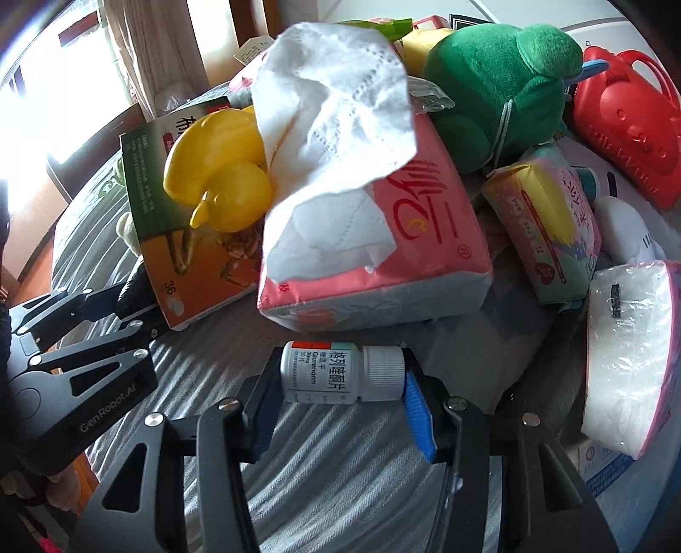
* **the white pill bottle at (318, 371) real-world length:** 5.0 centimeters
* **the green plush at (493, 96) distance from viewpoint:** 11.1 centimeters
